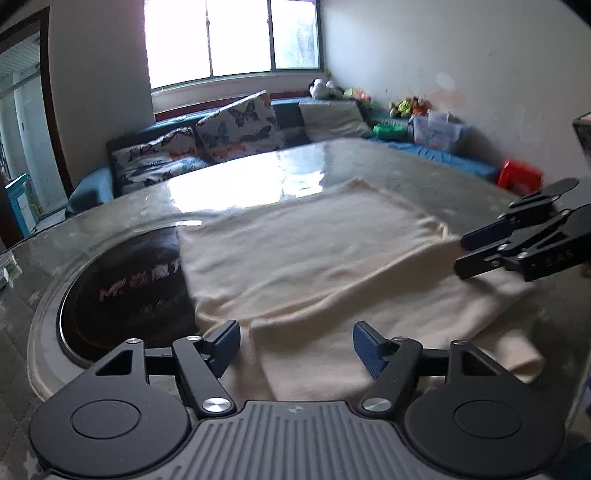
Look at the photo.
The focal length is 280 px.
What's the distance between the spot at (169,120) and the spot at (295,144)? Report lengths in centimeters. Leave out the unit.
101
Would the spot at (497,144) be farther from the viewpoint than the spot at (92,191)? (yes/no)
Yes
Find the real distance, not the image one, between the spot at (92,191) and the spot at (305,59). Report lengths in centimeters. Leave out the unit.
279
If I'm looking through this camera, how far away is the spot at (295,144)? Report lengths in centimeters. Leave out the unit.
205
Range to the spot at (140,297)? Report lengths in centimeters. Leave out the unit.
24
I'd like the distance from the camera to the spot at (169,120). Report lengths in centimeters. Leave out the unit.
171
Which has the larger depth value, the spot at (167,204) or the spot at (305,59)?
spot at (305,59)
